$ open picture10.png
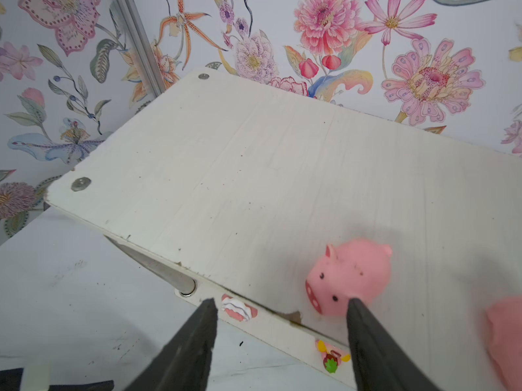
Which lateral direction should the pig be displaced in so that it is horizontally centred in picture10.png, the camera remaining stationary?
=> left
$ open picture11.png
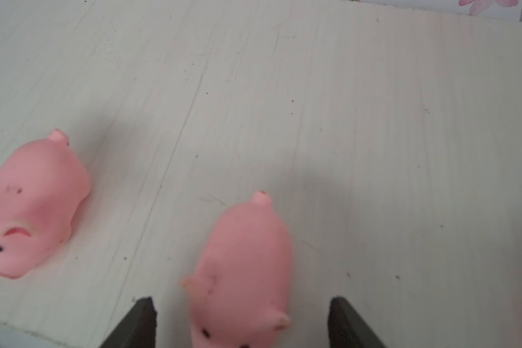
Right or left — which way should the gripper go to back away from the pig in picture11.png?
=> right
